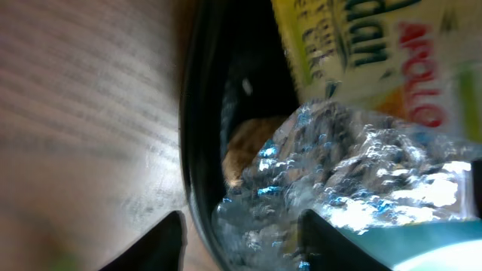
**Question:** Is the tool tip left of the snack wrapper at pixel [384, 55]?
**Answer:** Yes.

